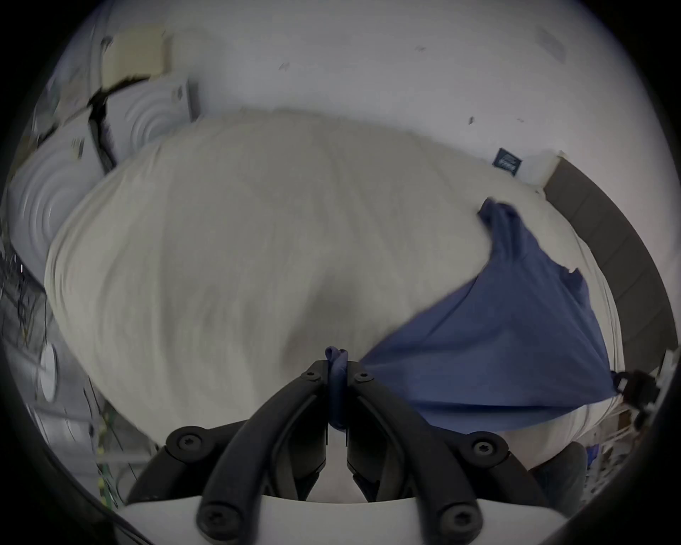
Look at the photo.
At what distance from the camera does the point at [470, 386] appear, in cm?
15.7 cm.

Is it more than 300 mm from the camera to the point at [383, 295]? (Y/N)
N.

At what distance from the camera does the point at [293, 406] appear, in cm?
6.4 cm.

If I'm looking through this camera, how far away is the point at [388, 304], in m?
0.194 m.

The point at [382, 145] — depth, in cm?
49.2 cm.

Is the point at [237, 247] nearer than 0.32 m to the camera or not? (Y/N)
Y.

